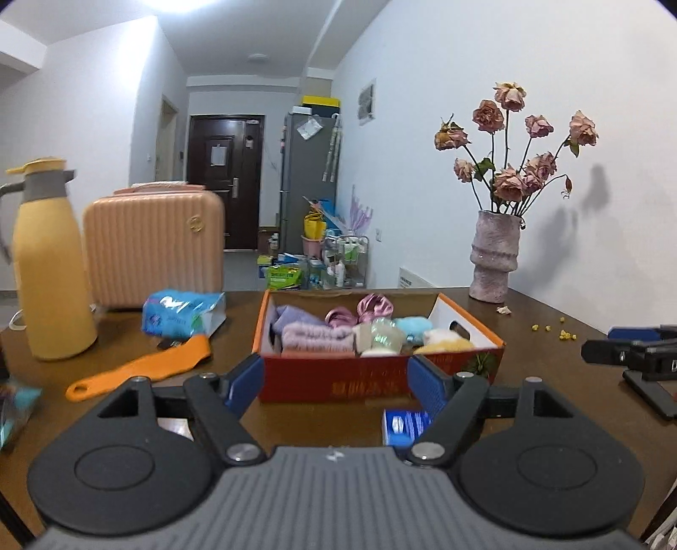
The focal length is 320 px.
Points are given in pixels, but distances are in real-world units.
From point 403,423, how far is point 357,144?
8.578ft

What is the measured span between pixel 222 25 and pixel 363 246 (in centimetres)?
271.2

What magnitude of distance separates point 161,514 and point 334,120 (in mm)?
3393

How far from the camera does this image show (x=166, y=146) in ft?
11.272

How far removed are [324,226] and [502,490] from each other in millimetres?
2838

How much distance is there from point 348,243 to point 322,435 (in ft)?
6.336

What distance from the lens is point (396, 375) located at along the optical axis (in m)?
0.365

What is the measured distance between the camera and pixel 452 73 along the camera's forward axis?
1.170 m

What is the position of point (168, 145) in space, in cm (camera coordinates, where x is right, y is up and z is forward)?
(-222.6, 179.9, 345.4)

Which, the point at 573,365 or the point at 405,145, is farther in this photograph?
the point at 405,145

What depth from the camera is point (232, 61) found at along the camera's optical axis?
321.0 cm

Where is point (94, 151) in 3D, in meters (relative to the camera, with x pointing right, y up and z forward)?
(-2.136, 1.152, 1.982)

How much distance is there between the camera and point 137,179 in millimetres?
2419

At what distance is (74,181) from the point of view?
198.8cm

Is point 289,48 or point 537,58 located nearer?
point 537,58

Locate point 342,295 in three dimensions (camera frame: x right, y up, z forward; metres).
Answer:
(0.010, -0.023, 0.565)

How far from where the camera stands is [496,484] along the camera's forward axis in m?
0.045

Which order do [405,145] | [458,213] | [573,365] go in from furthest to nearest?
[405,145]
[458,213]
[573,365]

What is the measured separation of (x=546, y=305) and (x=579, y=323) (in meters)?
0.142

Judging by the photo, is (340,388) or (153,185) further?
(153,185)

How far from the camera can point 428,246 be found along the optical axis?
1524 mm

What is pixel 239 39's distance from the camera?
8.576 ft

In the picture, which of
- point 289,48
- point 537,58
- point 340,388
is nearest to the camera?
point 340,388
